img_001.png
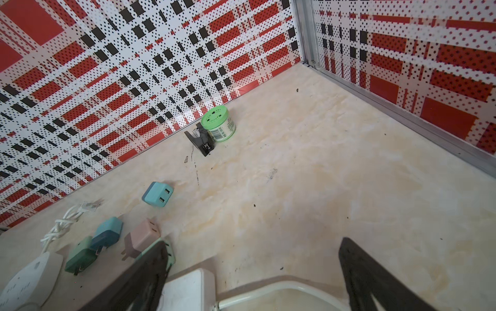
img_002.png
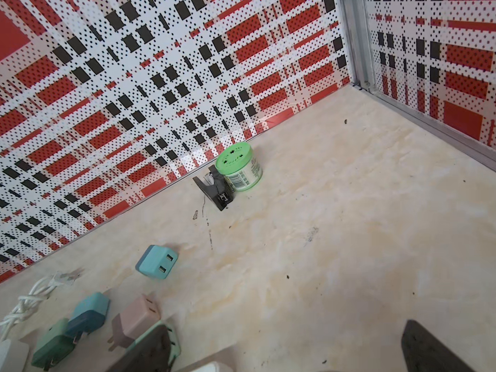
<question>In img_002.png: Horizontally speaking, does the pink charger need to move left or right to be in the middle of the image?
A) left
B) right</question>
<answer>B</answer>
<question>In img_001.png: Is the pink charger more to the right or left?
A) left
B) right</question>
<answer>A</answer>
